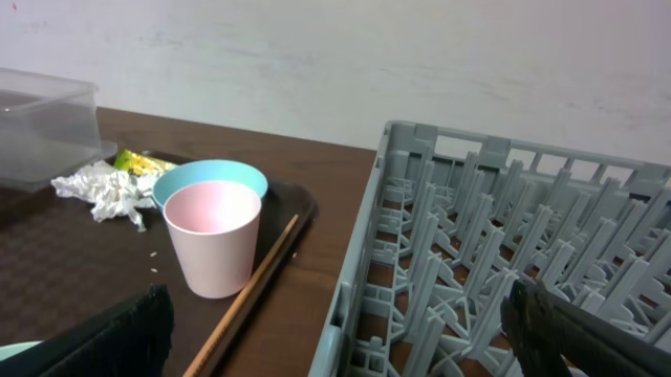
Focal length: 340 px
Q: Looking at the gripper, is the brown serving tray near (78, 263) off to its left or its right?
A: Left.
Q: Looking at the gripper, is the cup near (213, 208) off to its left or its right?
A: Left.
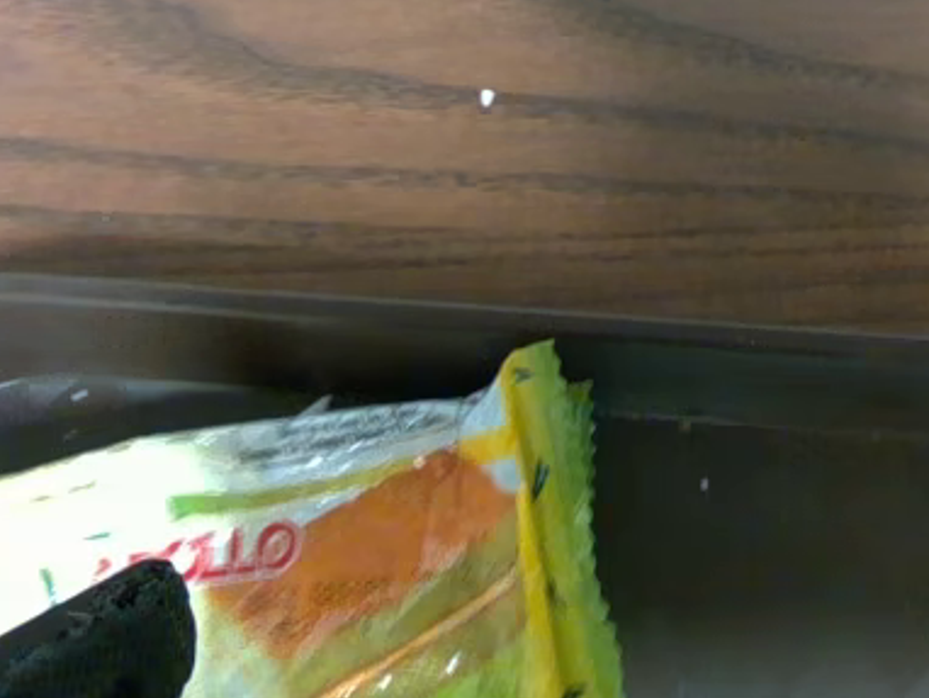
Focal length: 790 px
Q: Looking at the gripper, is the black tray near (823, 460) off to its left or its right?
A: Right.
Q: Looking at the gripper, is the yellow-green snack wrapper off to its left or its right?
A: Left.
